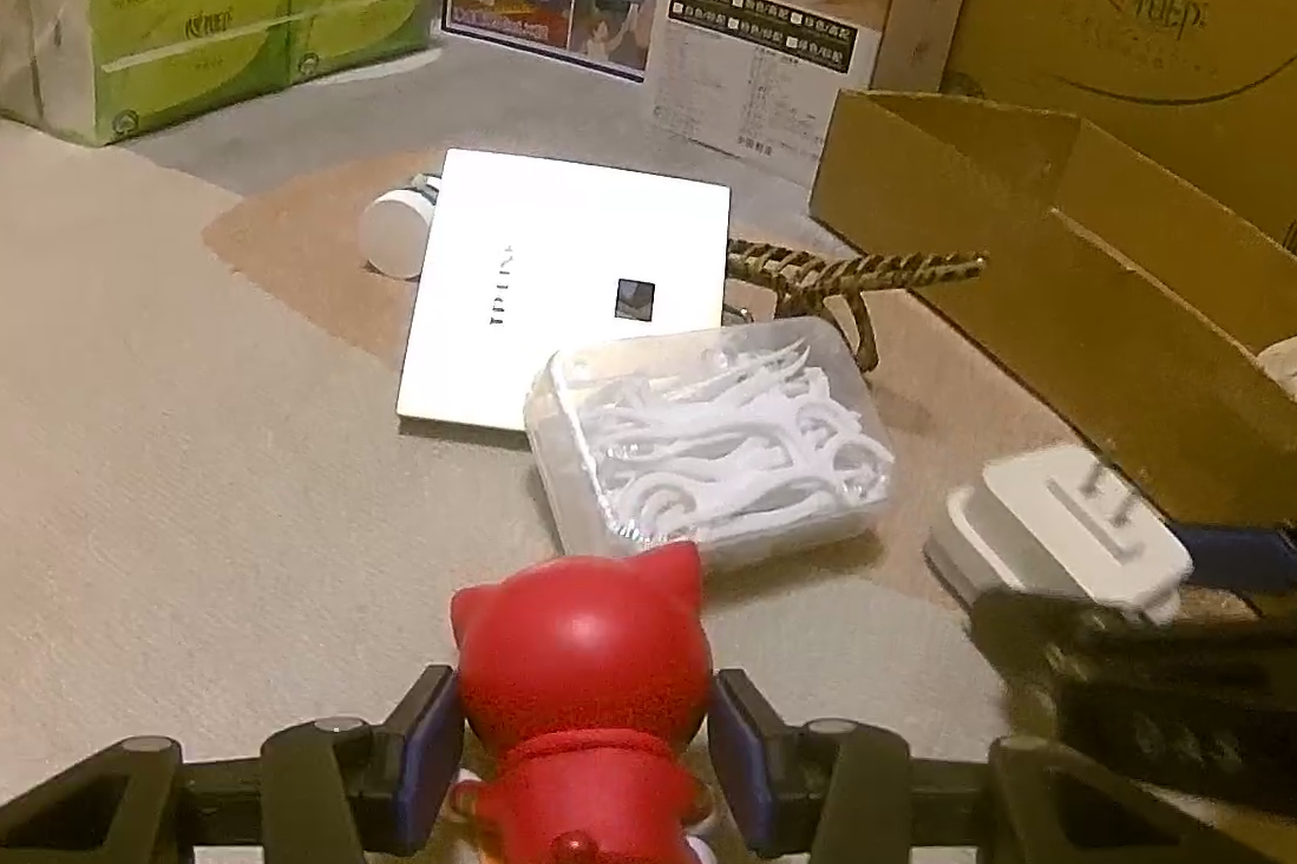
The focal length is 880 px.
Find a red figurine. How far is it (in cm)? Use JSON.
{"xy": [583, 671], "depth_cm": 13.0}
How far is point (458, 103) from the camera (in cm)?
46.3
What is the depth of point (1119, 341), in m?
0.262
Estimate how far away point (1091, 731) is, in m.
0.139
